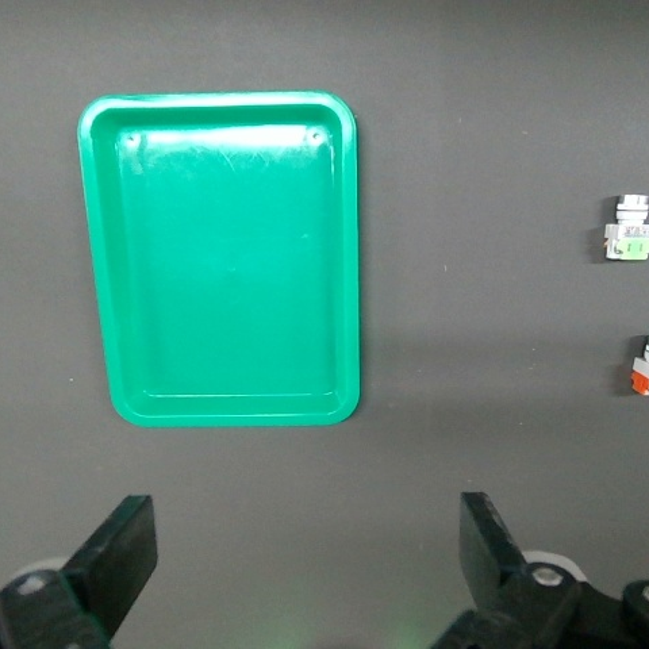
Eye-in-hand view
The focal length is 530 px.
Check whether the camera can see a green tray. True or false?
Answer:
true
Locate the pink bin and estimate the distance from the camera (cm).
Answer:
I'd need a view that shows the pink bin, and this one doesn't.
